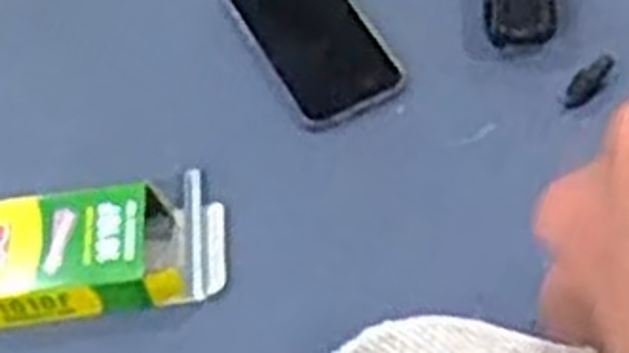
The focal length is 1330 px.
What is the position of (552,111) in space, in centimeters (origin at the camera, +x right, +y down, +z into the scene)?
(15.9, -4.4, 88.0)

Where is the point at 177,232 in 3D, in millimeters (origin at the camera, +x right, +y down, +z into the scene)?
(-89, 36, 869)

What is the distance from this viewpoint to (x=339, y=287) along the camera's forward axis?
2.767 feet

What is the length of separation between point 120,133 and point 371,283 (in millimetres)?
206

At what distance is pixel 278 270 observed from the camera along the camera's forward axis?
2.796ft

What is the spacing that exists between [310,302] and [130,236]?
0.121m

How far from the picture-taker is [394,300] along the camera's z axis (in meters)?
0.833

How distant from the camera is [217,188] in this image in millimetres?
891

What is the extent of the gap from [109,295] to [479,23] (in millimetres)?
320

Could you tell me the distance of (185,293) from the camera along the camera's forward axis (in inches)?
33.08

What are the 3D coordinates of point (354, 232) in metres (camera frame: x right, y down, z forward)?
(0.026, 0.036, 0.857)

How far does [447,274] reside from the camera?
0.832 metres

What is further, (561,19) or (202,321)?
(561,19)

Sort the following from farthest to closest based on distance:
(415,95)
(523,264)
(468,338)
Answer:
1. (415,95)
2. (523,264)
3. (468,338)

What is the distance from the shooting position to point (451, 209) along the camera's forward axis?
0.842m

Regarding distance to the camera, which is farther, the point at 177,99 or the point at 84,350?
the point at 177,99

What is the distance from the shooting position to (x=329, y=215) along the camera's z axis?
86.5 centimetres

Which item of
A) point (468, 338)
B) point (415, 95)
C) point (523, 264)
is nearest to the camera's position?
point (468, 338)

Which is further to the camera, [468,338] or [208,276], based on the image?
[208,276]

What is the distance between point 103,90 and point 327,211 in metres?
0.180

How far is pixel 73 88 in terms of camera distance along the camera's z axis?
0.915 meters

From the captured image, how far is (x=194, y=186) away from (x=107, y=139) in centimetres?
7.1

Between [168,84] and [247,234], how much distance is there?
4.89 inches
